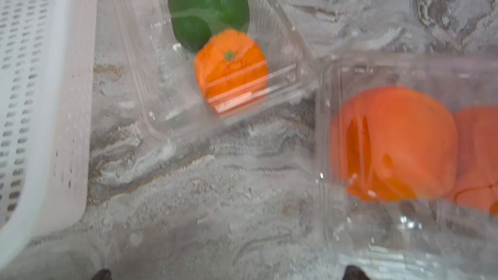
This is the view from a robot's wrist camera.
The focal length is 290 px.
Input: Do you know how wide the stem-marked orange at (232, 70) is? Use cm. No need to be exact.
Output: 6 centimetres.
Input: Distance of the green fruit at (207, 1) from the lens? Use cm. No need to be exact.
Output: 24 centimetres.
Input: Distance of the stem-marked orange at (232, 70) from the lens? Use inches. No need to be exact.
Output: 9 inches.
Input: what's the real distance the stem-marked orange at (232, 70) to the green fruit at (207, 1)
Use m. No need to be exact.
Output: 0.06 metres.
